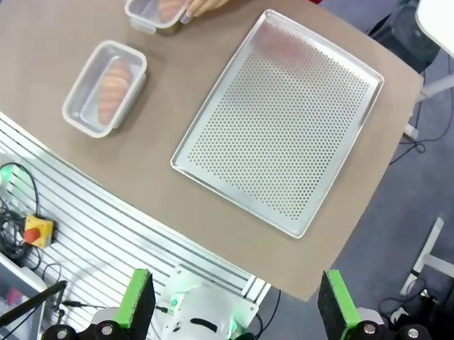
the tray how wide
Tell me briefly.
The real-world width of the tray is close to 312 millimeters.
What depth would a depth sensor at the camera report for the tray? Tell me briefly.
The depth of the tray is 587 millimeters.
